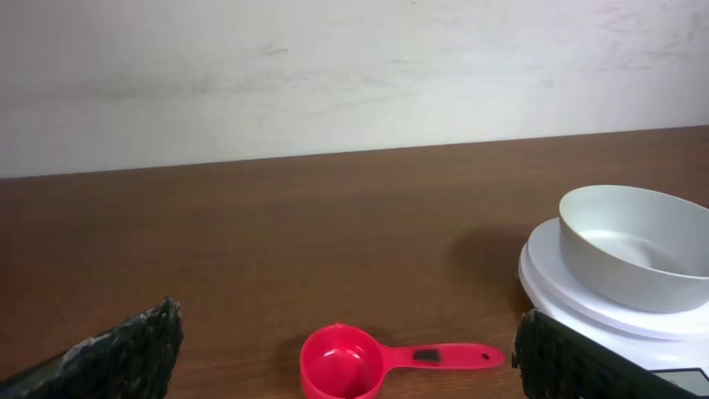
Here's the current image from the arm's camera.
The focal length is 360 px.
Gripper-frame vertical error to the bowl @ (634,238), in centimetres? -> down 9.8cm
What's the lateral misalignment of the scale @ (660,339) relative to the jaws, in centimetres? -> right 21.7cm
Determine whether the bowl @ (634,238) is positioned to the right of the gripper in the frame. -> yes
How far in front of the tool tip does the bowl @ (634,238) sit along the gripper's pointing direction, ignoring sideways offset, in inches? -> 7.8in
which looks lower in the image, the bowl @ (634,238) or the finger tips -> the finger tips
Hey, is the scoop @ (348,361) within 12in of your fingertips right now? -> yes
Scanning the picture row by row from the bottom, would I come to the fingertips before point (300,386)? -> no
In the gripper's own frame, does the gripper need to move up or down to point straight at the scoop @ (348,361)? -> down
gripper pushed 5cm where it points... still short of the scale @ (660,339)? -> yes
